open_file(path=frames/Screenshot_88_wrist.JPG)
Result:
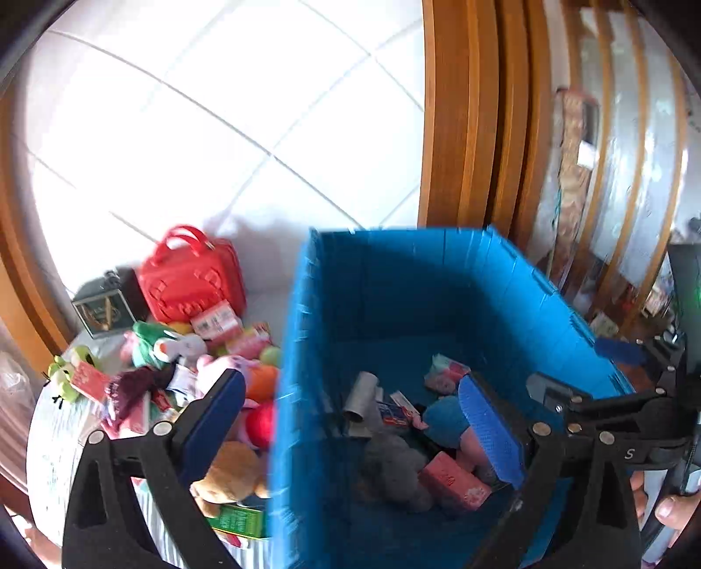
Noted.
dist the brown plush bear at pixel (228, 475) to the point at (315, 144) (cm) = 80.7
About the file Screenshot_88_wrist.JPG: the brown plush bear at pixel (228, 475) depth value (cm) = 31.0
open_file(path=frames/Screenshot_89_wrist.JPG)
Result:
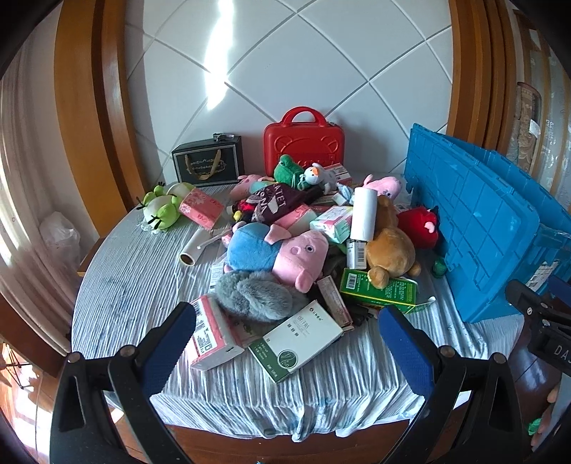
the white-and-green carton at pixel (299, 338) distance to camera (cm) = 31.7
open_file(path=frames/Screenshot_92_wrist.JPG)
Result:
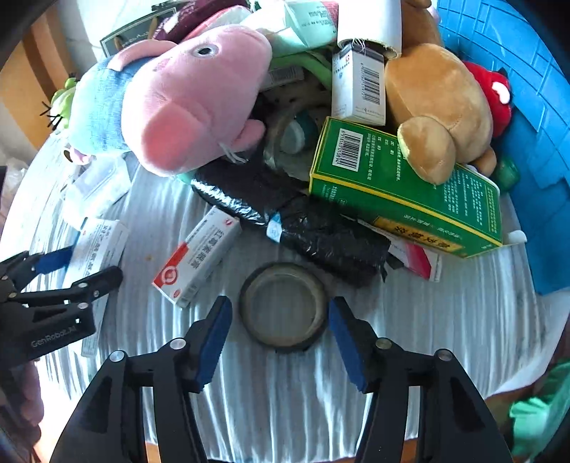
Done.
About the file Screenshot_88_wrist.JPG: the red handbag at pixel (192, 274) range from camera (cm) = 62.2
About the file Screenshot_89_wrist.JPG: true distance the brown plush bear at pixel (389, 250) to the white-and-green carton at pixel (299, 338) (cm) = 22.6
